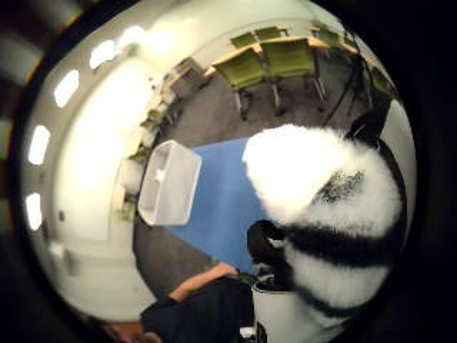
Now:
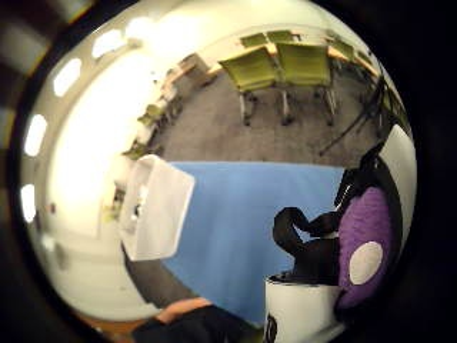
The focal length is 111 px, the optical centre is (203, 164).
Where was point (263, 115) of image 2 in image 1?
[258, 108]
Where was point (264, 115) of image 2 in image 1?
[259, 108]
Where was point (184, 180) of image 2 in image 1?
[194, 159]
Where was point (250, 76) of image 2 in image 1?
[242, 75]
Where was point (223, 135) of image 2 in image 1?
[223, 130]
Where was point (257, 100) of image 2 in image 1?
[252, 96]
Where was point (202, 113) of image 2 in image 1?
[201, 113]
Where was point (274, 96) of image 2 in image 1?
[267, 90]
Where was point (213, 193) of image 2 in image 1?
[217, 164]
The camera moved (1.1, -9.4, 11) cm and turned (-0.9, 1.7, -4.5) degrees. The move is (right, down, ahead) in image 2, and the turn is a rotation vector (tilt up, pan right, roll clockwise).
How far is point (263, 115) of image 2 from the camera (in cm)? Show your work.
Match in image 1: (258, 108)
Lens distortion: too large to triangulate
Estimated depth: about 116.8 cm
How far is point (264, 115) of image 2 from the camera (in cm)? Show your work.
Match in image 1: (259, 108)
Lens distortion: too large to triangulate
Estimated depth: about 115.8 cm
